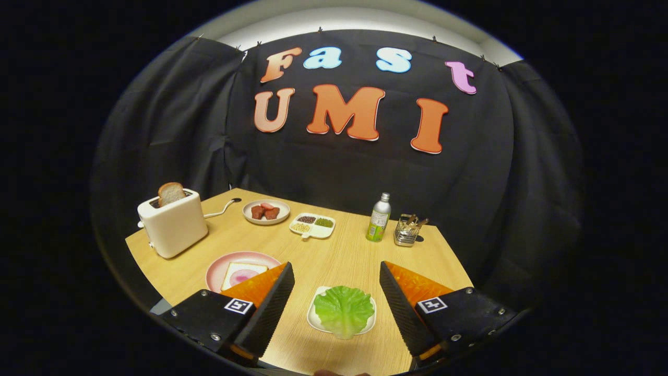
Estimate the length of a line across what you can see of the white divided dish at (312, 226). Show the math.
Physical size ≈ 16.6 cm
Edges: (291, 223), (333, 229)
Size in pixels = sqrt((333 - 291)^2 + (229 - 223)^2) = 42 px
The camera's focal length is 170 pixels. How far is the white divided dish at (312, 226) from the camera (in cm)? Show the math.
Depth = focal length * physical size / size in pixels = 170 * 16.6 / 42 = 67.2 cm
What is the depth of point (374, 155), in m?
0.795
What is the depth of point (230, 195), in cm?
84.5
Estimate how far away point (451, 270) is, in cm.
42.3
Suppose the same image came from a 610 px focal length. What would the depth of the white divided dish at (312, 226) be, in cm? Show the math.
Depth = focal length * physical size / size in pixels = 610 * 16.6 / 42 = 241.1 cm
